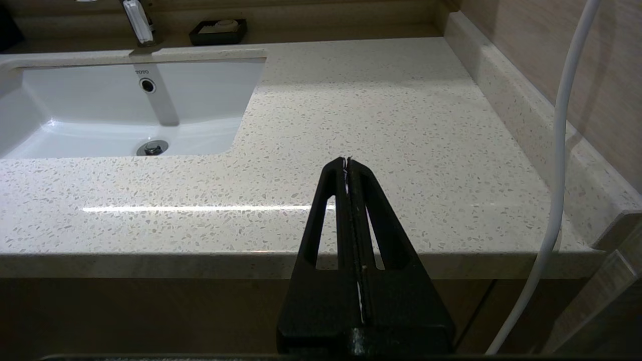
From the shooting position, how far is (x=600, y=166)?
23.6cm

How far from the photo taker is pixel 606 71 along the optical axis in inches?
9.37

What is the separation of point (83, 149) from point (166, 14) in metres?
0.30

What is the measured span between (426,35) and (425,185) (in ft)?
1.21

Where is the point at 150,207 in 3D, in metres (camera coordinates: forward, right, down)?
(0.280, -0.151, 0.022)

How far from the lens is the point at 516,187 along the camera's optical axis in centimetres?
27.9

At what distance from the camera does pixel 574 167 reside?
24.7cm

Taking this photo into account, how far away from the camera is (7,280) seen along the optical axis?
298mm

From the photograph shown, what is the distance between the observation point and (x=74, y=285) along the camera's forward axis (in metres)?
0.30

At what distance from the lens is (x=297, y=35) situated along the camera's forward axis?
1.876ft

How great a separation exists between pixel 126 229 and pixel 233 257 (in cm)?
9.8

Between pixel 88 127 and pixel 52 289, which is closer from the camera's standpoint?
pixel 52 289

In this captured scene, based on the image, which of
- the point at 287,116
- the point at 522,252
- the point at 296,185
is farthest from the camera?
the point at 287,116

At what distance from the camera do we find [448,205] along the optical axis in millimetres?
266

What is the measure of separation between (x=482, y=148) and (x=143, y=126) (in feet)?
1.94

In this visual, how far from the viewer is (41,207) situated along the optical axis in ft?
0.94

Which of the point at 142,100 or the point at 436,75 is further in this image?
the point at 142,100

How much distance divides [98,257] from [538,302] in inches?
14.94

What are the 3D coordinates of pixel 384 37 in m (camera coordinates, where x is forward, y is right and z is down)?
(0.545, 0.106, -0.246)

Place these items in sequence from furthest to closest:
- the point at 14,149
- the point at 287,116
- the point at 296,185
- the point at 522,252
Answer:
the point at 14,149 → the point at 287,116 → the point at 296,185 → the point at 522,252

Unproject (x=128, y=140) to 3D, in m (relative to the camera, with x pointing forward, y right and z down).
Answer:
(0.595, -0.362, -0.079)

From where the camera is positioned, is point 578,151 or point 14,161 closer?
point 578,151

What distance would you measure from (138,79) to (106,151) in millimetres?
141
